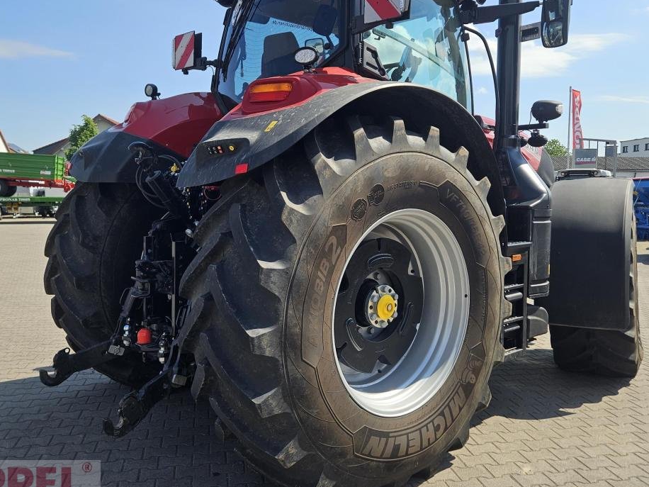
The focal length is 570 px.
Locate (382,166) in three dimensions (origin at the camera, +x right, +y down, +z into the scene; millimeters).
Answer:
(228, -305, 2233)

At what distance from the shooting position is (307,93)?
7.43 feet

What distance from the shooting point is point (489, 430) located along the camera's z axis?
330 cm

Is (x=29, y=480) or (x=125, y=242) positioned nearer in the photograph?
(x=29, y=480)

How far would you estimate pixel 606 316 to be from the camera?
3.69 metres

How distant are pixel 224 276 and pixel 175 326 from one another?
2.50 feet

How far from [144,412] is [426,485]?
4.21 feet

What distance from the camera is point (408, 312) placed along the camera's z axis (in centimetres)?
274

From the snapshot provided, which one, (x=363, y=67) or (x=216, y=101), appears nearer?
(x=363, y=67)

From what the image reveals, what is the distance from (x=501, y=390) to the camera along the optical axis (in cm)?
404

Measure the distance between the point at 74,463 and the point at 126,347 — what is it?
595 millimetres

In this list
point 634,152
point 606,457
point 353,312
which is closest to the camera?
point 353,312

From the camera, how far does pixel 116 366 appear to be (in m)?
3.45

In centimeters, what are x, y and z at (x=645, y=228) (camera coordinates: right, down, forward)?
(1059, -52, 1925)

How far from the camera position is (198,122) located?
3173 millimetres

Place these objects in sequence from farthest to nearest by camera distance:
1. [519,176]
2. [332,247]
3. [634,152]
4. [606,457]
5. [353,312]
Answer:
[634,152], [519,176], [606,457], [353,312], [332,247]

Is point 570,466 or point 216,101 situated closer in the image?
point 570,466

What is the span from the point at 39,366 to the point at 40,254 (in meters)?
9.54

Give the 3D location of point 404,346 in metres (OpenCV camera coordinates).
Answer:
(0.37, 0.48, 2.72)

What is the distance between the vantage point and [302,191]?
2.06 metres

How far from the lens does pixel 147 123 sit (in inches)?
122

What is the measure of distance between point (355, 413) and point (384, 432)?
18cm

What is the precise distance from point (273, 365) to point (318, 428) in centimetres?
31
